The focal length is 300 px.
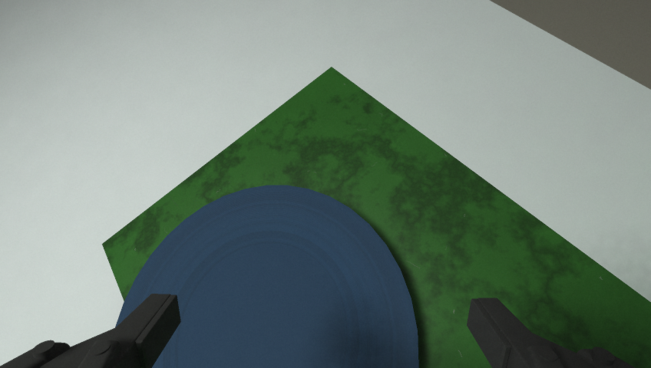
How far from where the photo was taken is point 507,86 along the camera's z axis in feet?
0.935

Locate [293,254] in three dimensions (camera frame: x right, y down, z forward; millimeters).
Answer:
(-26, 59, 252)

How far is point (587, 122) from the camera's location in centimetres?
25.4

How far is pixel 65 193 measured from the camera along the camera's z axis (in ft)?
1.125

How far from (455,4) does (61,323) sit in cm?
51.4

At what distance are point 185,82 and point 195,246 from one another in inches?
8.95

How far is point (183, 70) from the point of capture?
395 mm

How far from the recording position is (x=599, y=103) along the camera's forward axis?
25.9 cm

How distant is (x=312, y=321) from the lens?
227mm

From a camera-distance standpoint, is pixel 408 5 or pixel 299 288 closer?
pixel 299 288

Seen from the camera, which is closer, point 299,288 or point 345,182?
point 299,288

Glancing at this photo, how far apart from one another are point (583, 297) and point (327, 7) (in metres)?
0.395

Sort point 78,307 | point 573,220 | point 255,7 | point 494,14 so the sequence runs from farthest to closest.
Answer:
point 255,7
point 494,14
point 78,307
point 573,220

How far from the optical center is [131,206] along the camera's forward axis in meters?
0.315

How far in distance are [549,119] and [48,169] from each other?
53.9cm

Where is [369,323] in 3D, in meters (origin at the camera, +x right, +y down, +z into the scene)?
(0.031, 0.098, 0.213)

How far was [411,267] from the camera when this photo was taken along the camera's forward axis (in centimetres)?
23.3
